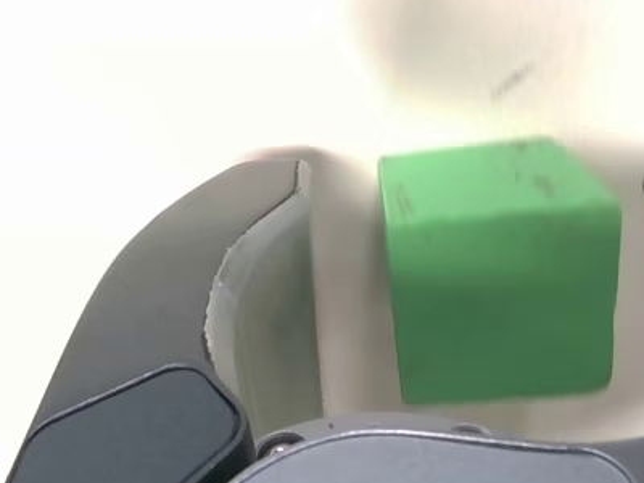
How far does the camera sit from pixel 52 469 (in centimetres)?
6.4

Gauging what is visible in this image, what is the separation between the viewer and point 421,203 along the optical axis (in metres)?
0.12

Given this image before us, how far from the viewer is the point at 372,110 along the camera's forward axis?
0.467 ft

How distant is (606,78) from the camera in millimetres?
137

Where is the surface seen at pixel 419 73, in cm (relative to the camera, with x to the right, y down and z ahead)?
(2.1, -3.7, 13.8)

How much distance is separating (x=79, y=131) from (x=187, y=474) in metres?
0.11

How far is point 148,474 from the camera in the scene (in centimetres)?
6.3

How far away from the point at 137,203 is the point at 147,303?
77 mm

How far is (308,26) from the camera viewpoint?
13.5cm

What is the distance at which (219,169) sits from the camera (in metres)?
0.15

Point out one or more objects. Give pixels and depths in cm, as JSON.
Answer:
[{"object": "green cube", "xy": [501, 274], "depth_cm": 11.5}]

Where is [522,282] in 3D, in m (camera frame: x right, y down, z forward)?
(0.036, 0.007, 0.115)

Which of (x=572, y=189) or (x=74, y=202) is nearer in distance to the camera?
(x=572, y=189)

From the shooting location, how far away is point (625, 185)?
0.481 feet

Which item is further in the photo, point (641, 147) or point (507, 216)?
point (641, 147)

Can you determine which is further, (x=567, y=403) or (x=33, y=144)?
(x=567, y=403)

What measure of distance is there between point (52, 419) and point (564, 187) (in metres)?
0.09
